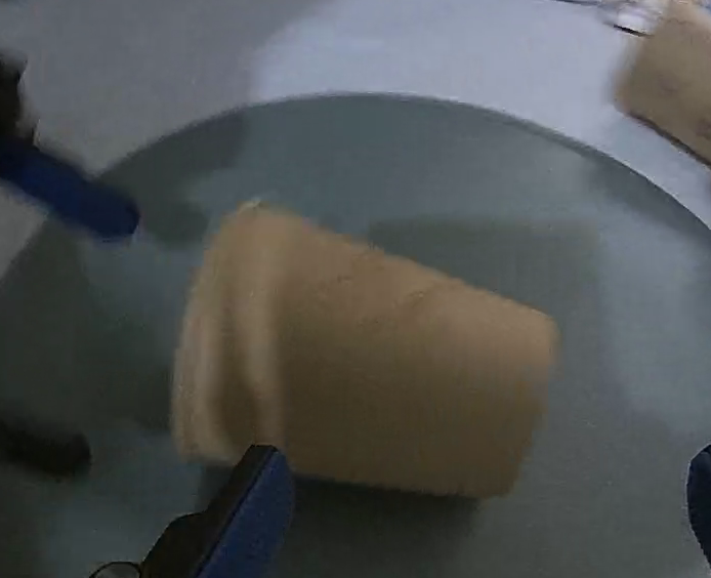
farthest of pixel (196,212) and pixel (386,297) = Pixel (196,212).
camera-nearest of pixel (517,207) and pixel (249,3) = Pixel (517,207).
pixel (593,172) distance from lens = 272 millimetres.
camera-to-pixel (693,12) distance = 255 millimetres.
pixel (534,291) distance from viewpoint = 227 millimetres.
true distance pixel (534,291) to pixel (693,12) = 170 millimetres.
